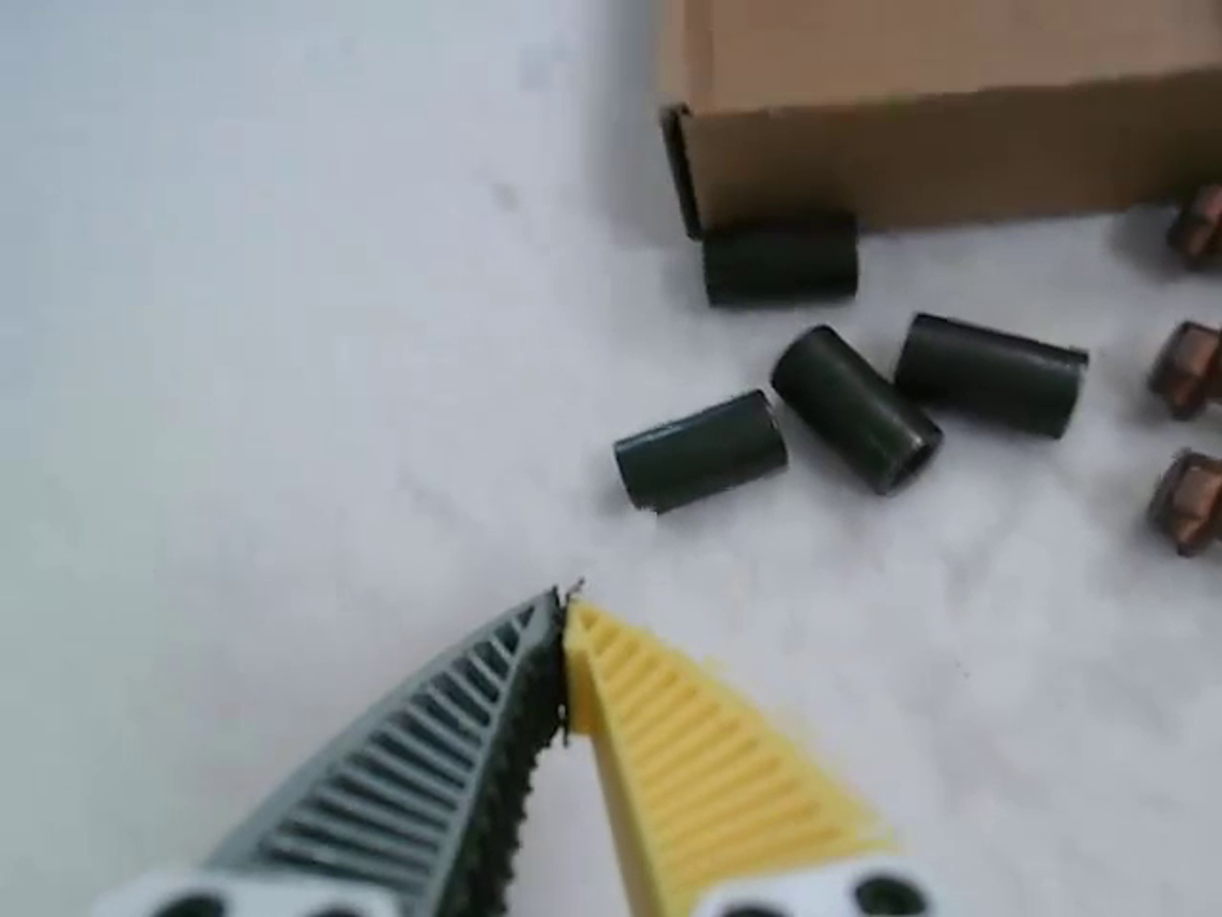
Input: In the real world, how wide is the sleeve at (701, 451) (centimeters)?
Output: Around 1.7 cm
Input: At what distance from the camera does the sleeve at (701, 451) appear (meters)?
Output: Around 0.177 m
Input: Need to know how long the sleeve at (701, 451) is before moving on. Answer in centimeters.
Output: Around 3.3 cm
